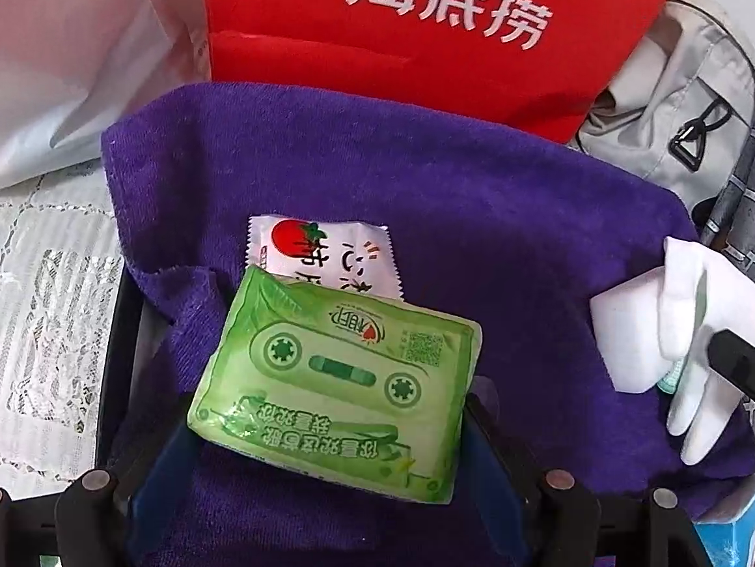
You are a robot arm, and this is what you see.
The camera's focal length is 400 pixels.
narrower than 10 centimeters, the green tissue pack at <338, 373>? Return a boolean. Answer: true
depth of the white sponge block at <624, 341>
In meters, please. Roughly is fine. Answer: 0.15
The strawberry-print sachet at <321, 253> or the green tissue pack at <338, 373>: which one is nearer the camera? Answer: green tissue pack
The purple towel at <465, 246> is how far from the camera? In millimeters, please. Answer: 185
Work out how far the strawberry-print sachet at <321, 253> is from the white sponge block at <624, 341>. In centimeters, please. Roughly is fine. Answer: 15
